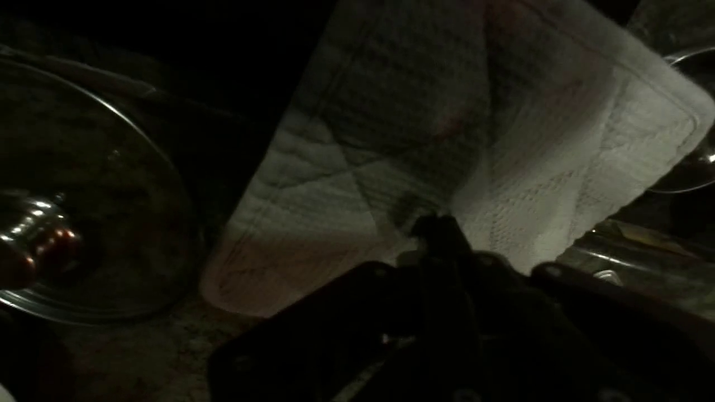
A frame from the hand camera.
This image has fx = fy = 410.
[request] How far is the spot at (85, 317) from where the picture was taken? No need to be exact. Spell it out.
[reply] Three hundred nine millimetres
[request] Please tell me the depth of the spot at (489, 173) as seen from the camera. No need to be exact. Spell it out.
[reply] One hundred sixty-nine millimetres
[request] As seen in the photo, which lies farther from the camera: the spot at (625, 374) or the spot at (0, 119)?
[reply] The spot at (0, 119)
